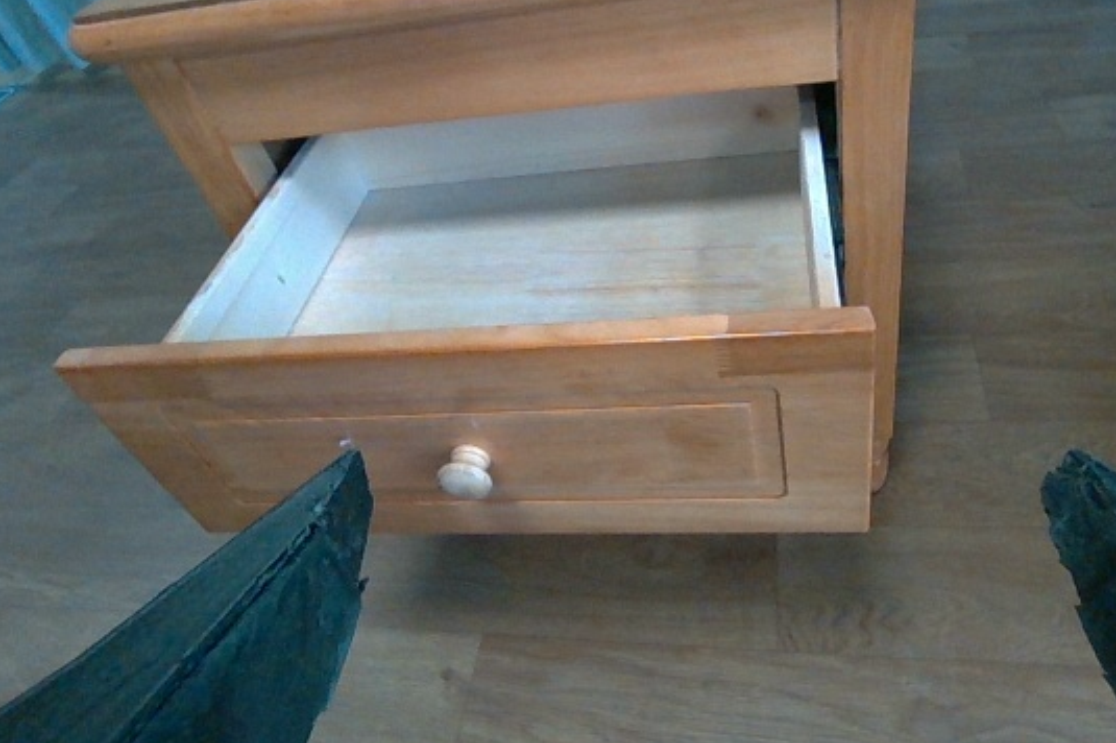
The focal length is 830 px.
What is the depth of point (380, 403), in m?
0.376
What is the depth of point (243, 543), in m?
0.080
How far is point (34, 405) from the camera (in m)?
1.002
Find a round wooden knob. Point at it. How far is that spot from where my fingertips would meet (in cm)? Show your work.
Where the fingertips would meet: pixel (692, 471), depth ≈ 10.0 cm
Round wooden knob: pixel (466, 478), depth ≈ 37.8 cm
Ahead = object depth − fingertip depth = 37.8 − 10.0 = 27.8 cm
Right of the fingertips ≈ -8.1 cm
Down from the fingertips ≈ 6.6 cm
Distance = √(ahead² + right² + down²) = √(27.8² + (-8.1)² + 6.6²) = 29.7 cm
